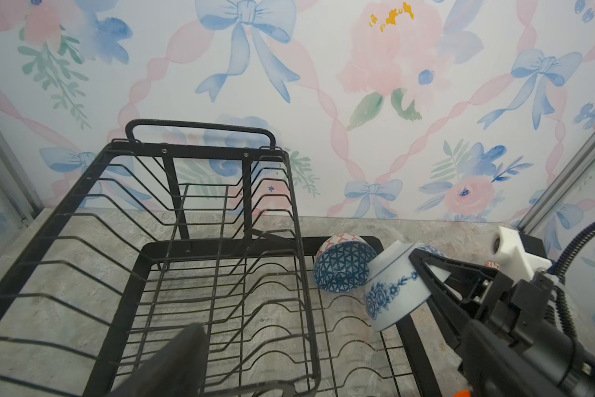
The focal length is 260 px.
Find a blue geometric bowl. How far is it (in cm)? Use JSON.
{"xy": [341, 269], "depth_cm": 46.4}
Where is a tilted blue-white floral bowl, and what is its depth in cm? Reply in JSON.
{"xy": [392, 289], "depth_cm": 26.4}
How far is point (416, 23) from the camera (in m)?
0.440
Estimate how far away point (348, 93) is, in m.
0.493
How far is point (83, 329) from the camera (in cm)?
37.5
